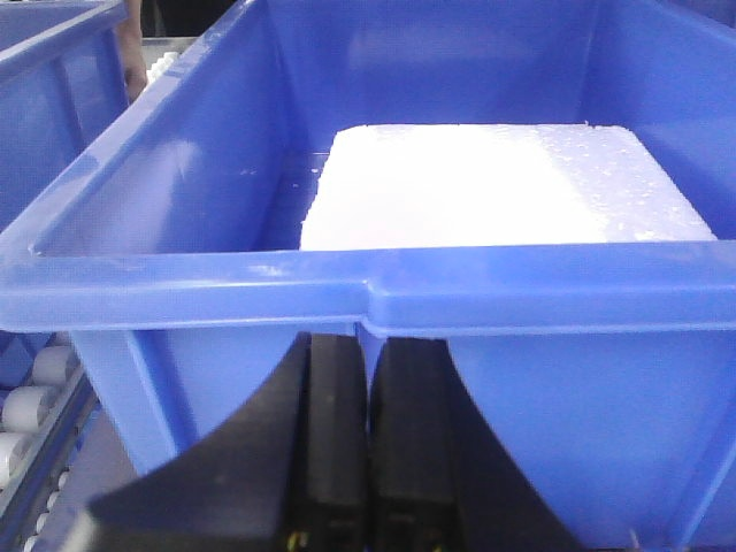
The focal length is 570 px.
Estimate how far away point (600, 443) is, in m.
0.212
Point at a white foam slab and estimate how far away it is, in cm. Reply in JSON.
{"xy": [495, 189], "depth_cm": 39.3}
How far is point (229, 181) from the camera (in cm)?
39.5
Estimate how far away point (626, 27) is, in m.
0.490
